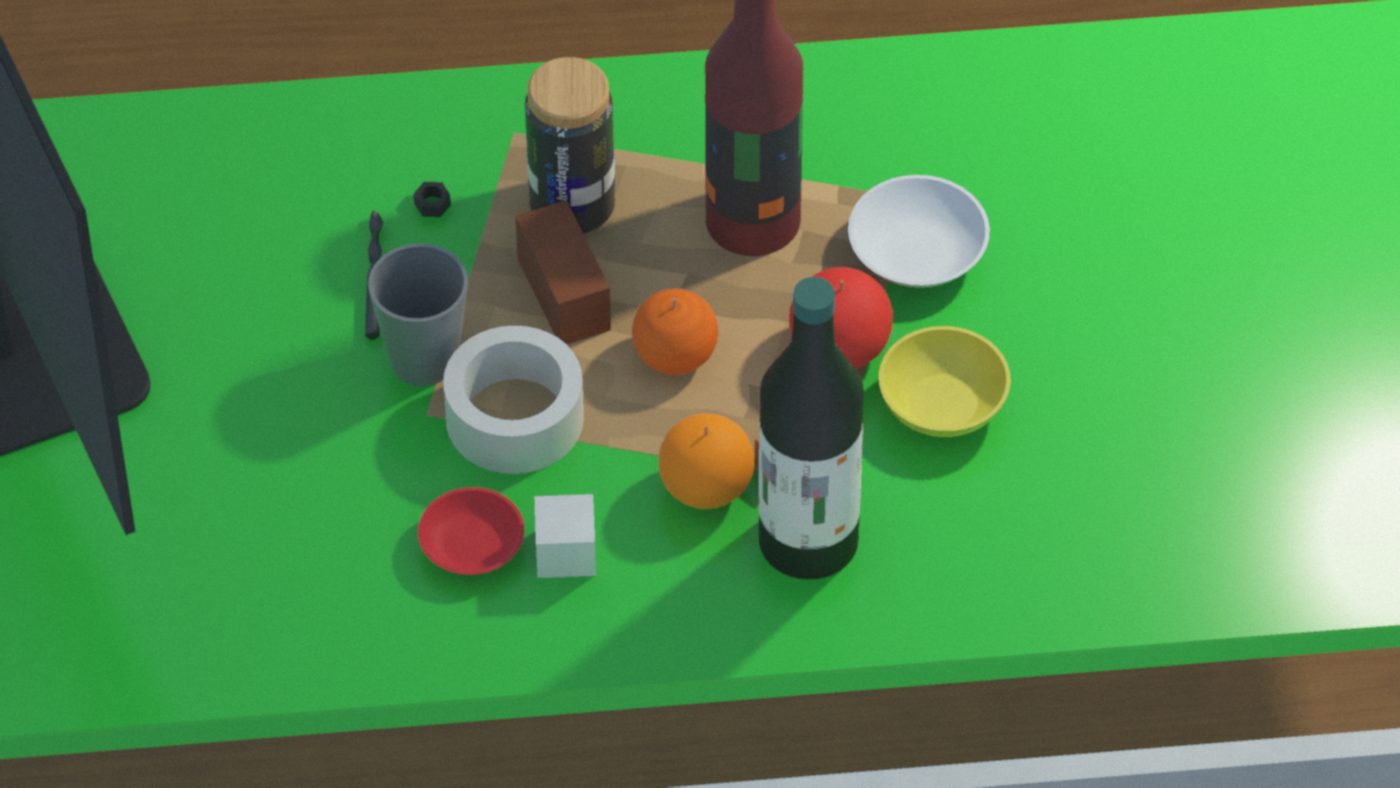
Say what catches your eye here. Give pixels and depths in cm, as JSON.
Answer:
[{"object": "block", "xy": [563, 273], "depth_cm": 402.5}]

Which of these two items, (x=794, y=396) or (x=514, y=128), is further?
(x=514, y=128)

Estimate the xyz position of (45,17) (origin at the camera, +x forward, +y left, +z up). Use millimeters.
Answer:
(5238, 660, 380)

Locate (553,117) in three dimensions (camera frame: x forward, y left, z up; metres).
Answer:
(4.002, 0.113, 0.213)

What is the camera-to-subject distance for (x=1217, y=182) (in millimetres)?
4148

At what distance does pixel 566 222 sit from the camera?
13.306 feet

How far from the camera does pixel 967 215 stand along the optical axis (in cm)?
410.5

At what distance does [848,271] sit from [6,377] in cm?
65.7

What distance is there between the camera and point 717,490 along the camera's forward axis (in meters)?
3.91

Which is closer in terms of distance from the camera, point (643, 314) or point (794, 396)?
point (794, 396)

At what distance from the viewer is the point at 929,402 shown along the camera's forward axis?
4012mm

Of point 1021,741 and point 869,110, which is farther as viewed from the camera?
point 1021,741

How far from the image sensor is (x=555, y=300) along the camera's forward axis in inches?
158.01

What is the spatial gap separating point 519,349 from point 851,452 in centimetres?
32.4

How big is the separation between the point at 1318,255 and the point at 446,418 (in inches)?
27.73

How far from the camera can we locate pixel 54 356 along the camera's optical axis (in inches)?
150.73

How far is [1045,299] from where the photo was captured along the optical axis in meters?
4.08

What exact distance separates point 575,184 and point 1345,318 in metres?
0.61
